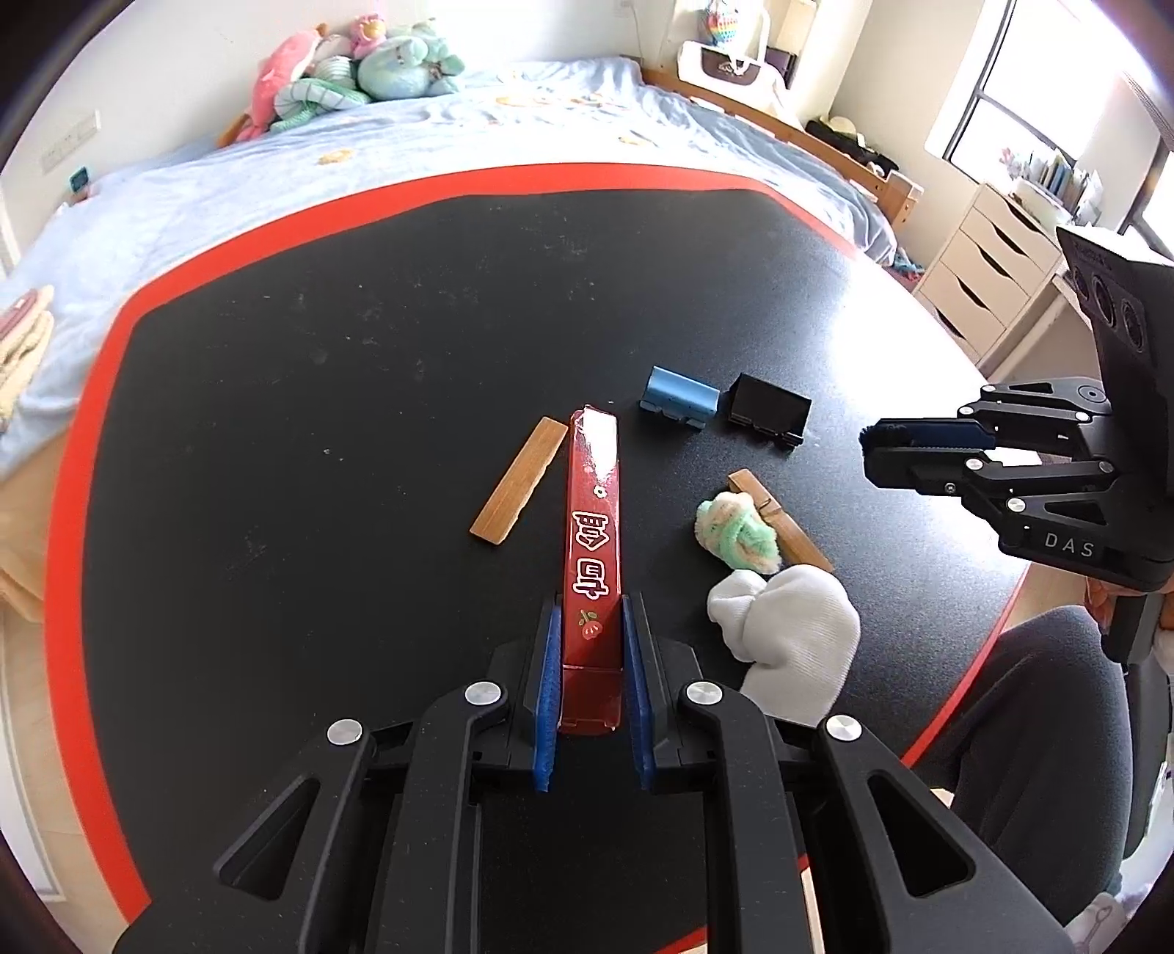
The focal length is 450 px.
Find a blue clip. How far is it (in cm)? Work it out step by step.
Position in the image: (679, 395)
Endpoints: (645, 386), (717, 412)
Apparent size = sqrt((717 - 645)^2 + (412 - 386)^2) = 77 px
Real size: about 3.3 cm
Distance = focal length * real size / apparent size = 450 * 3.3 / 77 = 19.3 cm
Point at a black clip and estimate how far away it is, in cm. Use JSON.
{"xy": [770, 407], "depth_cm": 20.4}
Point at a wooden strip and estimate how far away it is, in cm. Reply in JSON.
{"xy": [520, 480], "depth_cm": 17.0}
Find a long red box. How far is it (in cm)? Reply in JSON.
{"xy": [593, 528], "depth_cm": 12.5}
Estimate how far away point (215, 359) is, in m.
0.182
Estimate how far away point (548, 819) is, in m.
0.116
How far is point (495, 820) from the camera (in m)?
0.113
